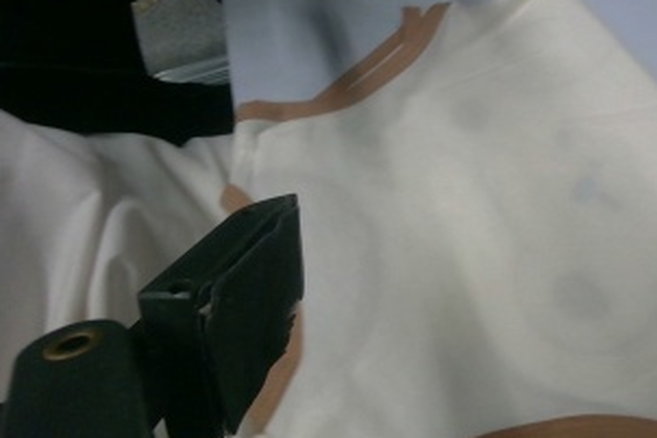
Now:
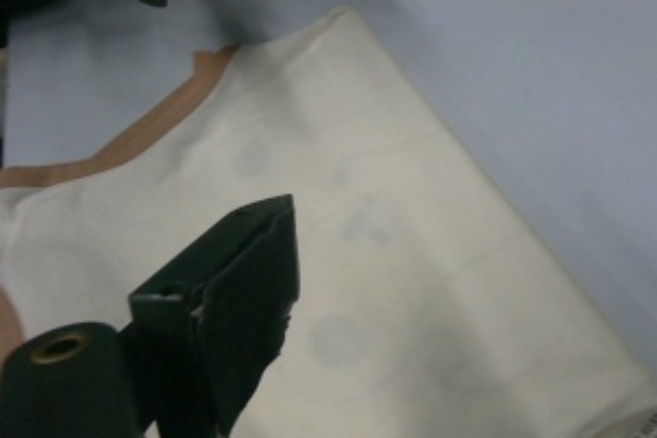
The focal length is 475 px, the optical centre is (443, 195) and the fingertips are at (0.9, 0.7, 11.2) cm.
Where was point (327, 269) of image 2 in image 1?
[561, 227]
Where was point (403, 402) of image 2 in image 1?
[651, 362]
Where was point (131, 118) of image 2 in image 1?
[348, 65]
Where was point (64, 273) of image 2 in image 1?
[314, 201]
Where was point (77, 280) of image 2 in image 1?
[328, 208]
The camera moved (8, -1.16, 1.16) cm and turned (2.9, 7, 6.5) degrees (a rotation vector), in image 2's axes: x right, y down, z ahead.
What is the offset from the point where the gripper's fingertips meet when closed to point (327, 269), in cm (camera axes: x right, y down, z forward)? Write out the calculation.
Same point in image 1: (561, 227)
Lens distortion: small
Corrected for the turn = (561, 227) rotated by (-2.9, -7, -6.5) degrees = (505, 240)
Shift in x = 505 - 327 = 178 px
Pixels from centre = 505 - 443 = 62 px
Depth = (focal length * move right - pixels from centre * move ahead) / shift = (475 * 8 - 62 * 1.16) / 178 = (3800 - 71.92) / 178 = 3728.08 / 178 = 20.9 cm
Right of the camera = (x - centre x) * depth / focal length = (327 - 443) * 20.9 / 475 = -5.1 cm
Down from the camera = (y - centre y) * depth / focal length = (269 - 195) * 20.9 / 475 = 3.3 cm
From the fingertips = (right, down, depth) - fingertips = (-5.1, 3.3, 20.9) - (0.9, 0.7, 11.2) = (-6.0, 2.6, 9.7) cm
Is that point where the fingertips would close? no
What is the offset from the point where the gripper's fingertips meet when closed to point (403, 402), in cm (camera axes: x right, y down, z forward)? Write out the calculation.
Same point in image 1: (651, 362)
Lens distortion: small
Corrected for the turn = (651, 362) rotated by (-2.9, -7, -6.5) degrees = (606, 360)
Shift in x = 606 - 403 = 203 px
Pixels from centre = 606 - 443 = 163 px
Depth = (focal length * move right - pixels from centre * move ahead) / shift = (475 * 8 - 163 * 1.16) / 203 = (3800 - 189.08) / 203 = 3610.92 / 203 = 17.8 cm
Right of the camera = (x - centre x) * depth / focal length = (403 - 443) * 17.8 / 475 = -1.5 cm
Down from the camera = (y - centre y) * depth / focal length = (402 - 195) * 17.8 / 475 = 7.8 cm
From the fingertips = (right, down, depth) - fingertips = (-1.5, 7.8, 17.8) - (0.9, 0.7, 11.2) = (-2.4, 7.1, 6.6) cm
Is that point where the fingertips would close? no
